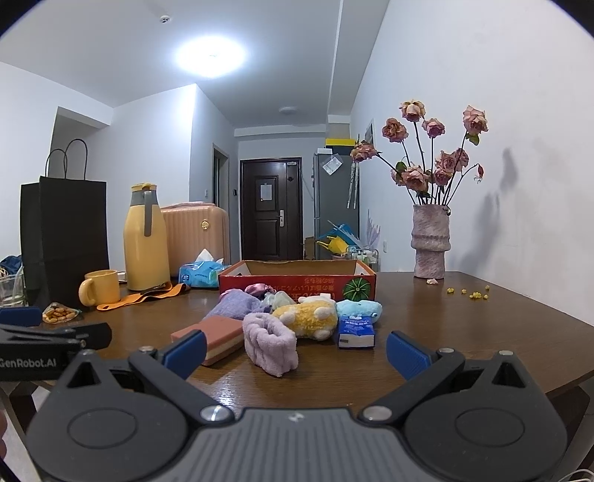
(1) How much jaw opening does the small blue tissue pack seen at (x=355, y=332) require? Roughly is fine.
Solution: ~55 mm
(2) Work out whether the purple cloth seen at (x=271, y=345) or the cardboard box seen at (x=297, y=278) is the more distant one.
Solution: The cardboard box
(3) Distance of the pink sponge block seen at (x=223, y=332) from the lens? Roughly is fine.
Solution: ~362 mm
